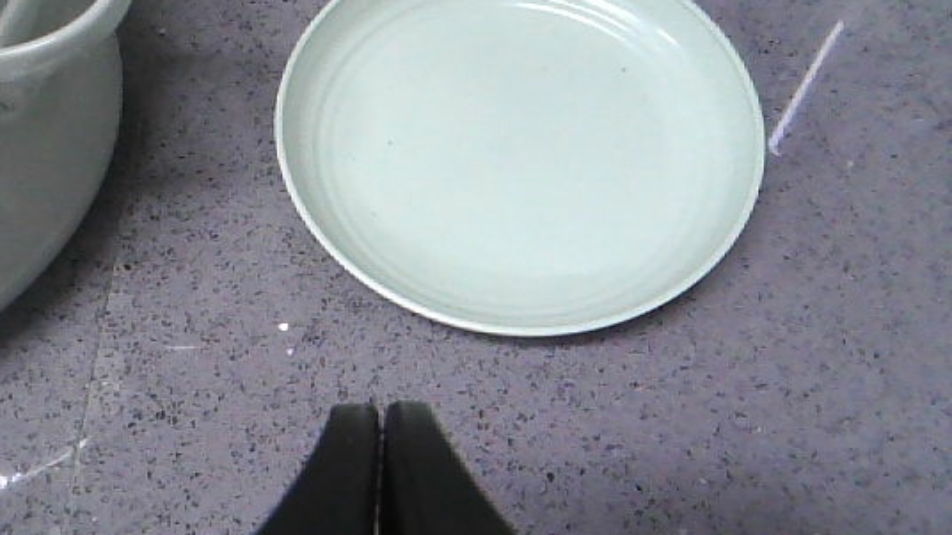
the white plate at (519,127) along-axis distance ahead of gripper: 10.7 in
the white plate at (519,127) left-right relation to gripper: right
